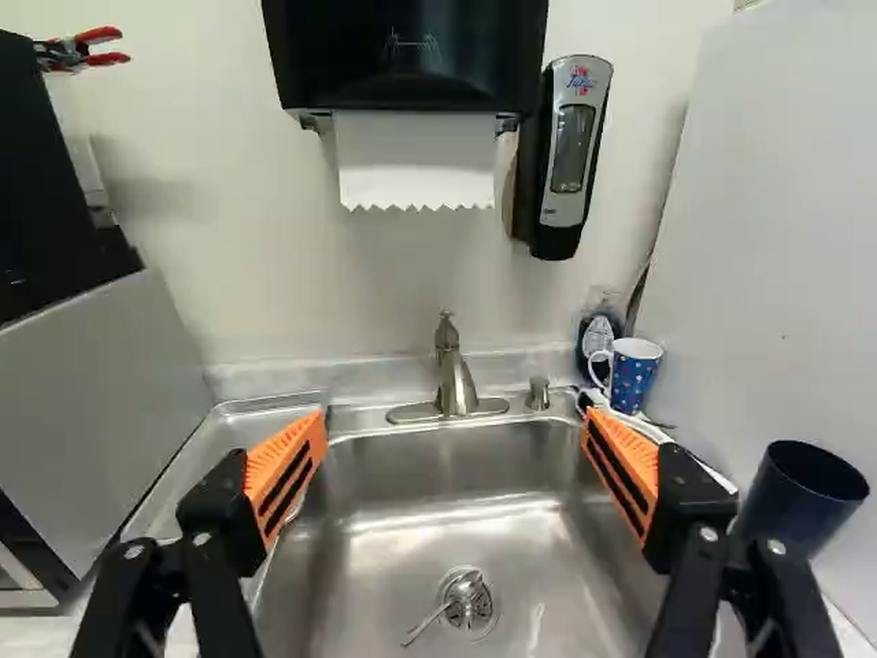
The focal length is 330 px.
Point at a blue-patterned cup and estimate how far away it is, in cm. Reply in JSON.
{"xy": [635, 357], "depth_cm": 61.2}
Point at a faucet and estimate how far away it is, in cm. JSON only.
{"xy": [455, 400], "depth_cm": 43.5}
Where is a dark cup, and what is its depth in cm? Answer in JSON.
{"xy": [805, 492], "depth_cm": 31.6}
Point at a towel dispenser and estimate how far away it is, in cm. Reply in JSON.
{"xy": [406, 55], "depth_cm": 34.0}
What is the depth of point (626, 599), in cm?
52.3
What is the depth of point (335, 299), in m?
0.66
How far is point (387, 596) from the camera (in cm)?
56.8
